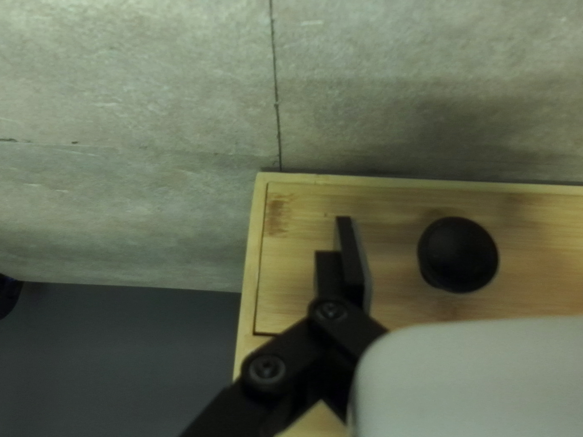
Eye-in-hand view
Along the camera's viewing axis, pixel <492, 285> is 7.1 inches out.
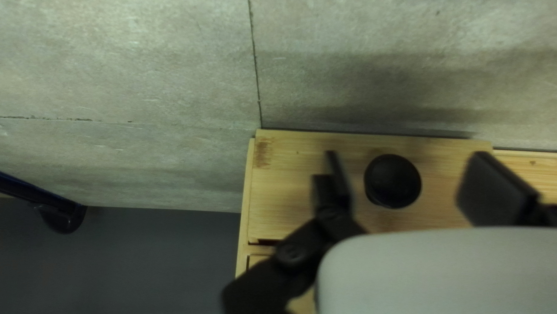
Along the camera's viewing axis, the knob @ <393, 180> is 7.5 inches out.
